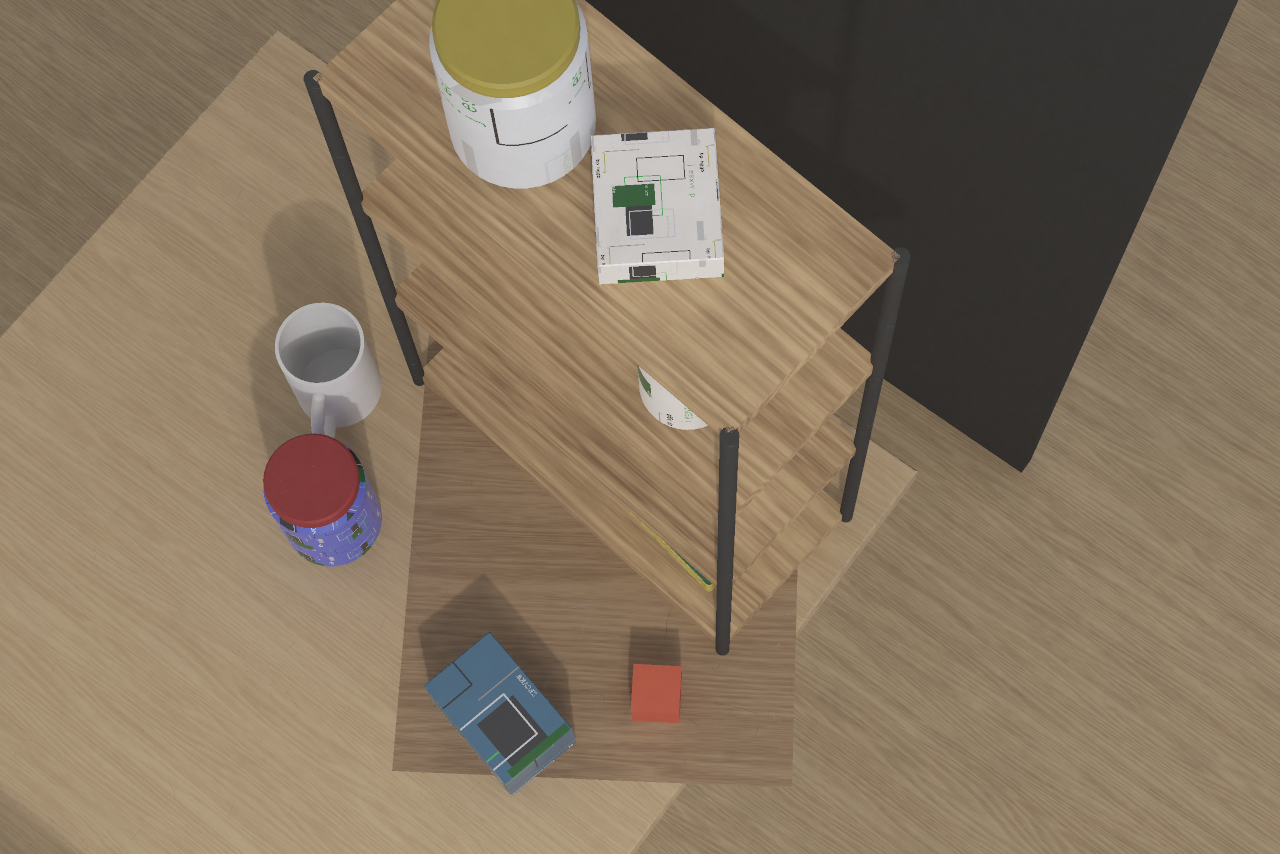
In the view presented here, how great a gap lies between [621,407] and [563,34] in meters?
0.324

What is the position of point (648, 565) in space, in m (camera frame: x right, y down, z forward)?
(0.007, 0.113, 1.789)

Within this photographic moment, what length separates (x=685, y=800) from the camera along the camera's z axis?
2591mm

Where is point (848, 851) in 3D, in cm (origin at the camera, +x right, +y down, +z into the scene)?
(24.4, 49.6, 256.6)

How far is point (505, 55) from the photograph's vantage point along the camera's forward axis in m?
1.211

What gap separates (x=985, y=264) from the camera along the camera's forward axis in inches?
89.88

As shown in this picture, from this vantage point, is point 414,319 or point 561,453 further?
point 561,453

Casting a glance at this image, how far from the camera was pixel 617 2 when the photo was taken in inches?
92.42

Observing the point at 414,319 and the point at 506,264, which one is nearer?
the point at 506,264

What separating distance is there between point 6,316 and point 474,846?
1.364 meters

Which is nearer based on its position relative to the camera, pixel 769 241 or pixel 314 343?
pixel 769 241

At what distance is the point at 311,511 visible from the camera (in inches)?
67.05

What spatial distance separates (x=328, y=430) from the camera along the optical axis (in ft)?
5.974

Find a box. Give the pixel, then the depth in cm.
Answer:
(657, 206), 128.9 cm

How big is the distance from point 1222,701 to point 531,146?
1.616 metres

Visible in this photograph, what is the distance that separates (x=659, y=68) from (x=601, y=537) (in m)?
0.549

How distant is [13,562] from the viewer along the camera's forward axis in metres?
1.822

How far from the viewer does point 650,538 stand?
1.797m
